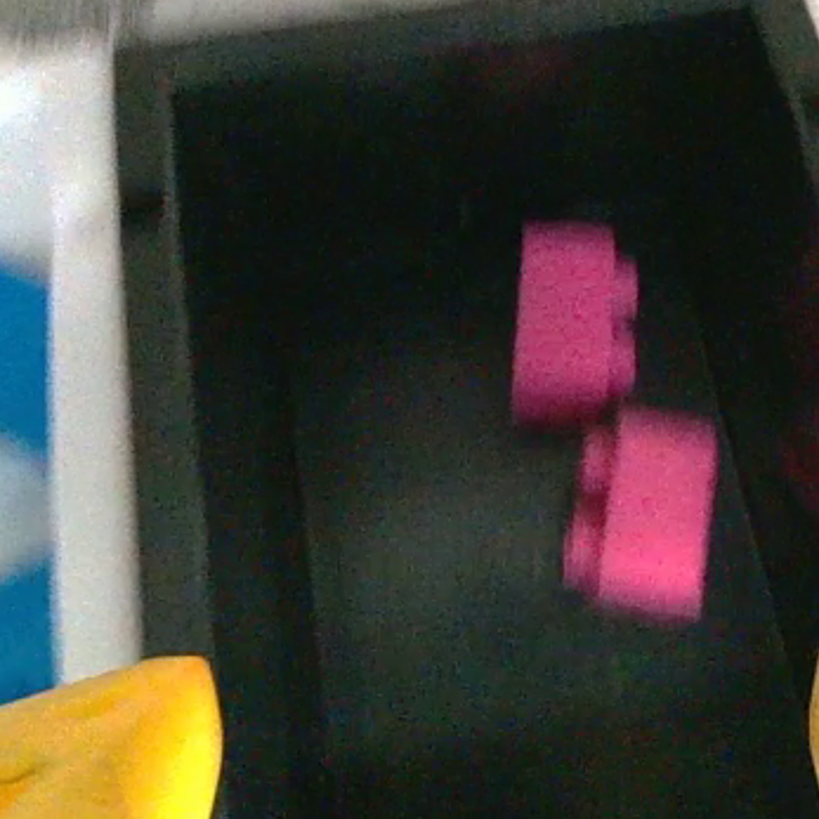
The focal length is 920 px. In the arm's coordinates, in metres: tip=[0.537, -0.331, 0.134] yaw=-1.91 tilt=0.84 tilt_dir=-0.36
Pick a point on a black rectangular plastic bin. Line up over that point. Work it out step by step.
Black rectangular plastic bin: pixel (459, 747)
Going straight down, the gripper lands at: (502, 717)
Offset right in the image ≈ -0.010 m
Offset up in the image ≈ -0.006 m
Image right, in the arm's axes = (cos(yaw), sin(yaw)) = (cos(-1.91), sin(-1.91)) = (-0.333, -0.943)
Image up, in the arm's axes = (-sin(yaw), cos(yaw)) = (0.943, -0.333)
Move = offset right × image right + offset up × image up = -0.010 × (-0.333, -0.943) + (-0.006) × (0.943, -0.333) = (-0.002, 0.011) m
New position = tip + move = (0.537, -0.331) + (-0.002, 0.011) = (0.535, -0.320) m
Distance to move = √((-0.002)² + 0.011²) = 0.011 m
Lined up already (within 0.02 m)? 0.011 < 0.02, so yes
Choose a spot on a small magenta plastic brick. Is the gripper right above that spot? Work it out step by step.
Small magenta plastic brick: pixel (574, 345)
Going straight down, the gripper lands at: (502, 717)
Offset right in the image ≈ 0.015 m
Offset up in the image ≈ 0.069 m
Image right, in the arm's axes = (cos(yaw), sin(yaw)) = (cos(-1.91), sin(-1.91)) = (-0.333, -0.943)
Image up, in the arm's axes = (-sin(yaw), cos(yaw)) = (0.943, -0.333)
Move = offset right × image right + offset up × image up = 0.015 × (-0.333, -0.943) + 0.069 × (0.943, -0.333) = (0.060, -0.037) m
New position = tip + move = (0.537, -0.331) + (0.060, -0.037) = (0.597, -0.368) m
Distance to move = √(0.060² + (-0.037)²) = 0.070 m
Lined up (within 0.02 m)? 0.070 ≥ 0.02, so no
